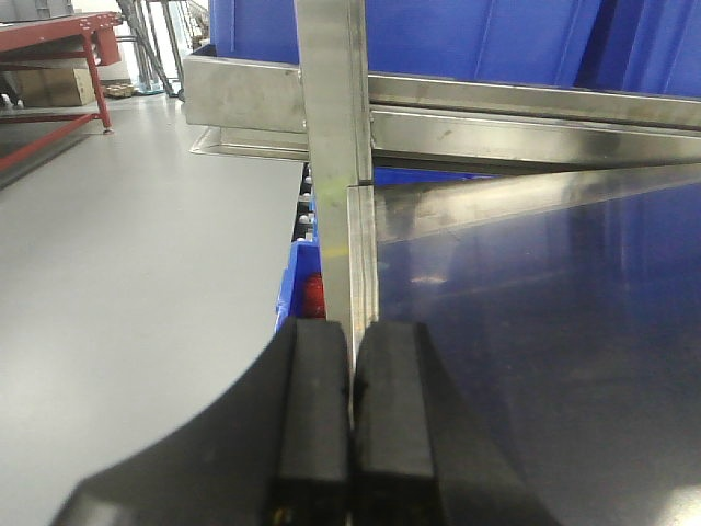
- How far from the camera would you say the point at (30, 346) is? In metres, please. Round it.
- 1.5m
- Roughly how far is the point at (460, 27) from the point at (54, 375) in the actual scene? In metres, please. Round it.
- 1.3m
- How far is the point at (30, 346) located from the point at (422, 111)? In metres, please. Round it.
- 1.4m
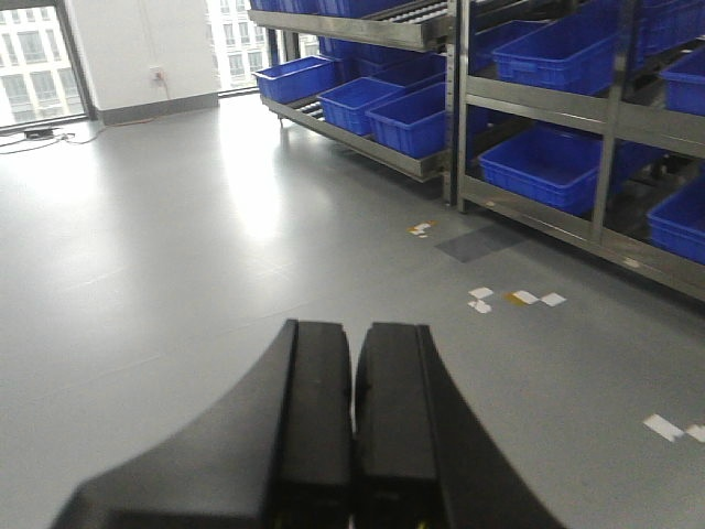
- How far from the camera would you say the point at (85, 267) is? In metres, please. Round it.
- 2.1m
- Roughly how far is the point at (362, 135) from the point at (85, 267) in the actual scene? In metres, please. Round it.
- 1.3m
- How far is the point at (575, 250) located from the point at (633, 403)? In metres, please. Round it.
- 0.7m
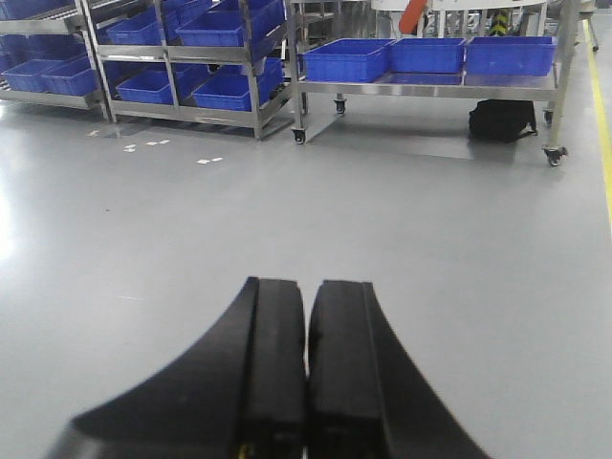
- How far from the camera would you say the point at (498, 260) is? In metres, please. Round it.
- 1.7m
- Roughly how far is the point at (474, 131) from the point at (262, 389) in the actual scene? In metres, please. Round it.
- 3.0m
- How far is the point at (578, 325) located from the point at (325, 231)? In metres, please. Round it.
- 0.9m
